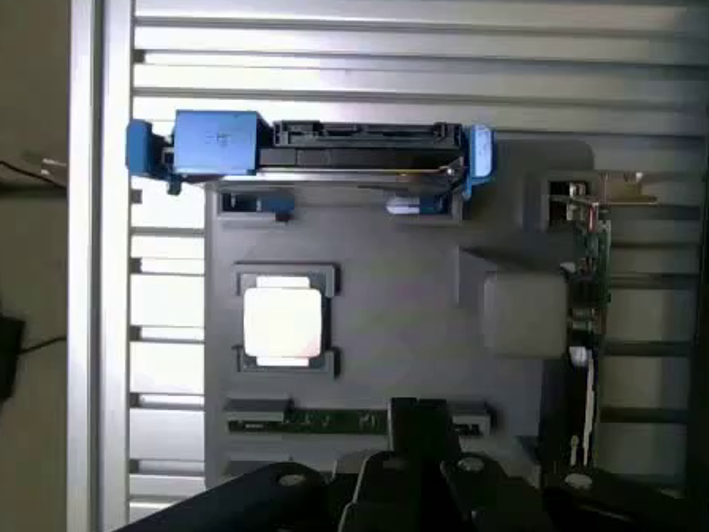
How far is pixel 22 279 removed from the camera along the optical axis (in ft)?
4.046

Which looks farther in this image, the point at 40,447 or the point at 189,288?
the point at 40,447

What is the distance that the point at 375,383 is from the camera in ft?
1.164

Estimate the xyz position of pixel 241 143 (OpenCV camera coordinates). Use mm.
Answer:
(-35, -39, 195)

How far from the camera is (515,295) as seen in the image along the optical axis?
211mm

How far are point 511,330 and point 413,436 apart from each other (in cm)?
9.1

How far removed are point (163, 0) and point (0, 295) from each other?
108.2cm

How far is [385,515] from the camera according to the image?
0.091m

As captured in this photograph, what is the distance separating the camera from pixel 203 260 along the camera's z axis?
364 millimetres

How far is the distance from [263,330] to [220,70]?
0.150 metres

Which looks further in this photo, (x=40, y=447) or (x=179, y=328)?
(x=40, y=447)

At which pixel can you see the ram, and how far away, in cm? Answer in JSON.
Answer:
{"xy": [353, 418], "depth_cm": 35.1}

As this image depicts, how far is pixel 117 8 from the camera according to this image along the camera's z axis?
0.354 m

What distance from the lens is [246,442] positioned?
362 mm

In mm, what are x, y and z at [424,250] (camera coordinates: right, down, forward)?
(39, -9, 348)

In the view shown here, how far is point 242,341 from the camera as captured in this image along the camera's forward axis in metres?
0.354

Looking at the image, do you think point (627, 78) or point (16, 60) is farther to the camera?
point (16, 60)

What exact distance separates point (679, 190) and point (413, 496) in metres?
0.315
